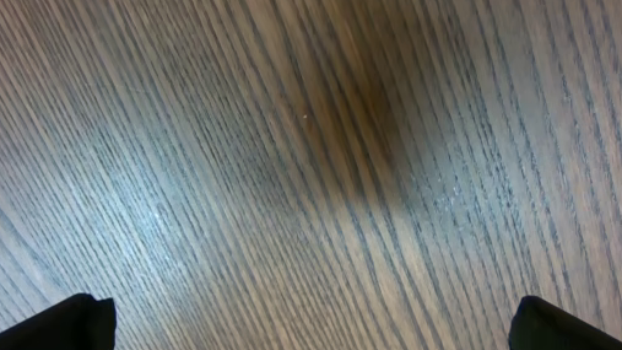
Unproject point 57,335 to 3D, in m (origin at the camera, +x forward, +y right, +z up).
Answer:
(0.074, -0.049, -0.031)

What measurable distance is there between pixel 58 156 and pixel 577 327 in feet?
0.61

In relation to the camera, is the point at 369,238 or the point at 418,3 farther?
the point at 369,238

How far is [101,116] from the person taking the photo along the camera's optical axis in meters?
0.16

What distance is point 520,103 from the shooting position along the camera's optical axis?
0.15 m

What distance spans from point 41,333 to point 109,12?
0.402 feet

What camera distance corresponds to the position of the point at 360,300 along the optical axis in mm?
178

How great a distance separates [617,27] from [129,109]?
0.18m

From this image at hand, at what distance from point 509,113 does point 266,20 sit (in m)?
0.10

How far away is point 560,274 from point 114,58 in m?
0.20

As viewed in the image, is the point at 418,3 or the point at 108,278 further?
the point at 108,278

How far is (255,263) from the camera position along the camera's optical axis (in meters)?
0.17

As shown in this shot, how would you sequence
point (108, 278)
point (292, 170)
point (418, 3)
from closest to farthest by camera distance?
point (418, 3), point (292, 170), point (108, 278)

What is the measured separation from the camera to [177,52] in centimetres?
15.1

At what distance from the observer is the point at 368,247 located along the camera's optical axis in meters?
0.17

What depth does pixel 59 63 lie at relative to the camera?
0.508 ft

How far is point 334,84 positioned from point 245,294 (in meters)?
0.10

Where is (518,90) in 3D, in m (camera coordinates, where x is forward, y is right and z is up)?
(0.148, 0.076, 0.031)

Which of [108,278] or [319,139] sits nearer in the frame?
[319,139]

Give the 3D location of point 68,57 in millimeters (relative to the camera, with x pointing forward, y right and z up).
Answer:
(154, -96, 47)

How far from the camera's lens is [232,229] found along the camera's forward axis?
0.17 metres

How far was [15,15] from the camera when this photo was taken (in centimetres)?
15.0

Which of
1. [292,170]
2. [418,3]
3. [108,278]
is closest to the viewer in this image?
[418,3]
